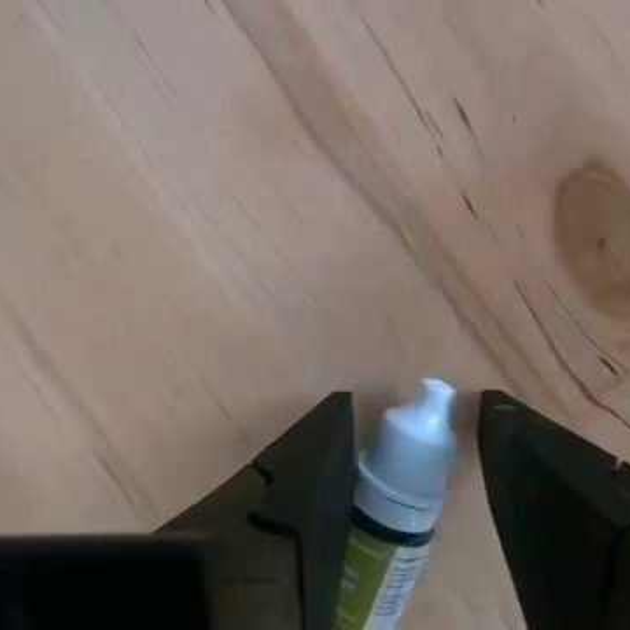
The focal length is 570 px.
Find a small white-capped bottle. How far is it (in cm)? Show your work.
Pixel: (406, 461)
Opposite edges: (356, 496), (436, 517)
Apparent span = sqrt((436 - 356)^2 + (517 - 496)^2) = 83 px
Actual span ≈ 1.3 cm
Distance from the camera = focal length * actual span / apparent span = 570 * 1.3 / 83 = 8.9 cm
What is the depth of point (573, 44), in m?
0.08
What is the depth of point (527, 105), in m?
0.08
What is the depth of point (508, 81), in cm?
8.4
